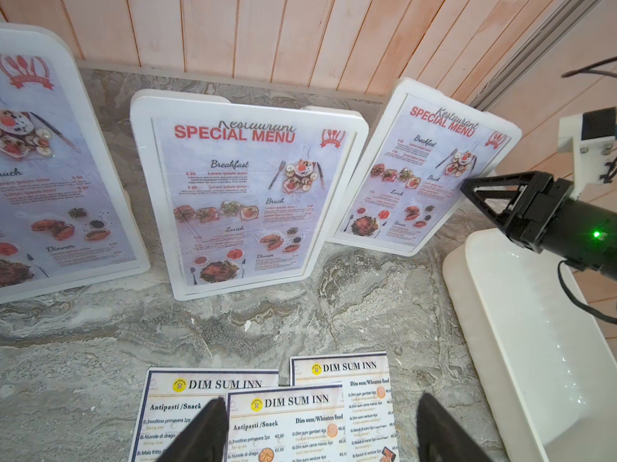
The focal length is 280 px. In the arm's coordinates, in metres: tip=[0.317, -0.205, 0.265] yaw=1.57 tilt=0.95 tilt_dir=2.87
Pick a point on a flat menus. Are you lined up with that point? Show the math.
Flat menus: at (300, 424)
Where the gripper would land if lowered straight down: (244, 392)
Offset right in the picture ≈ 0.067 m
Offset up in the picture ≈ -0.032 m
Picture right, in the arm's axes = (cos(yaw), sin(yaw)) = (cos(1.57), sin(1.57)) = (0.001, 1.000)
Picture up, in the arm's axes = (-sin(yaw), cos(yaw)) = (-1.000, 0.001)
Move = offset right × picture right + offset up × picture up = 0.067 × (0.001, 1.000) + (-0.032) × (-1.000, 0.001) = (0.032, 0.067) m
Goal = tip + move = (0.317, -0.205) + (0.032, 0.067) = (0.349, -0.138) m
Length of the move = √(0.032² + 0.067²) = 0.074 m
Lined up (within 0.02 m)? 0.074 ≥ 0.02, so no
